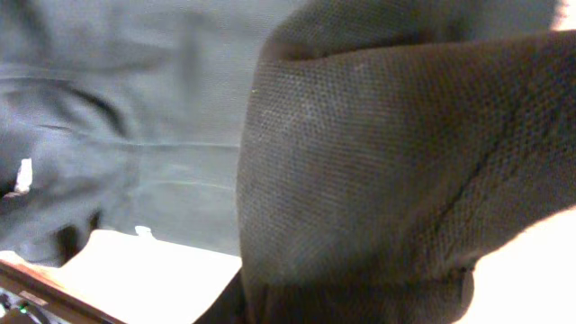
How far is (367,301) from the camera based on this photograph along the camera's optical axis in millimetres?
67

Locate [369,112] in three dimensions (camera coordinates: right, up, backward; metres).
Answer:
(0.019, 0.011, -0.066)

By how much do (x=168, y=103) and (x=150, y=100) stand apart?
1.4cm

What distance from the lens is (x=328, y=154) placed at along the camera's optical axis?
0.225ft

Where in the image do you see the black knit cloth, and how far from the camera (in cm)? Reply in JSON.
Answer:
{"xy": [360, 162], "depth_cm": 6.6}

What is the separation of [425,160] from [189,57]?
0.536ft

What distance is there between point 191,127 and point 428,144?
163 mm

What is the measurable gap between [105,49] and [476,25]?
0.220m

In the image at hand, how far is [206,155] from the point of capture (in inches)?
7.83

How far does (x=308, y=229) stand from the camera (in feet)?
0.230

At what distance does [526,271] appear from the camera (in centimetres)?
16.1

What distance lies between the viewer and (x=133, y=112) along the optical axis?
0.667 feet

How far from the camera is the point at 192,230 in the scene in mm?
241

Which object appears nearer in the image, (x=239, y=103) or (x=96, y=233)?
(x=239, y=103)

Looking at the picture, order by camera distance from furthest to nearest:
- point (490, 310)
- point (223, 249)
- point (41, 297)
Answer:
1. point (41, 297)
2. point (223, 249)
3. point (490, 310)

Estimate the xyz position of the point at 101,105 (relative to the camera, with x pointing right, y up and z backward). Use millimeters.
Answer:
(-131, 39, -206)

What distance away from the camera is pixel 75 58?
0.206m
